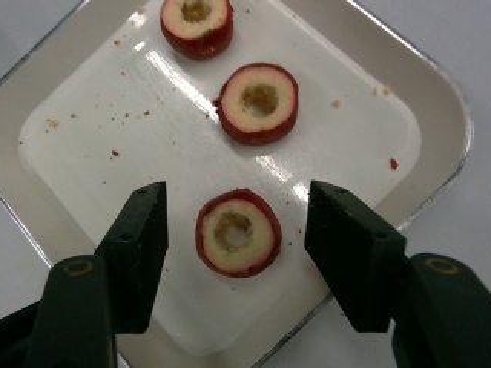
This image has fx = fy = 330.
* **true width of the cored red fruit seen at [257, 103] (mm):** 28
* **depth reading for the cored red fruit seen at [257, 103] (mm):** 123
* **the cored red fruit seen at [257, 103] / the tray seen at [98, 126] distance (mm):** 71
